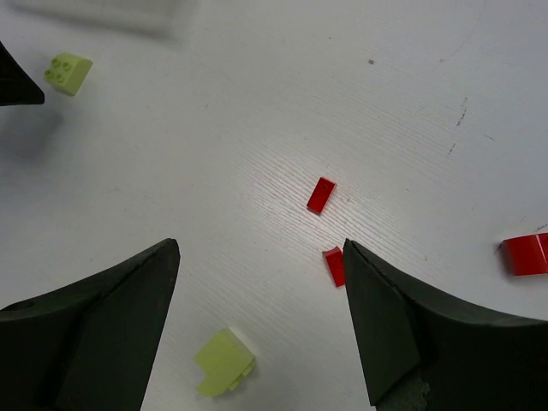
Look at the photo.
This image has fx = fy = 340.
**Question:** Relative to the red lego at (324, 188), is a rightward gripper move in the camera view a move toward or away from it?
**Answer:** toward

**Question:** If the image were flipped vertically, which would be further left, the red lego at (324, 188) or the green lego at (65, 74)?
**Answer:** the green lego

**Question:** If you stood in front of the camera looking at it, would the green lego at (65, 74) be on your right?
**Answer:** yes

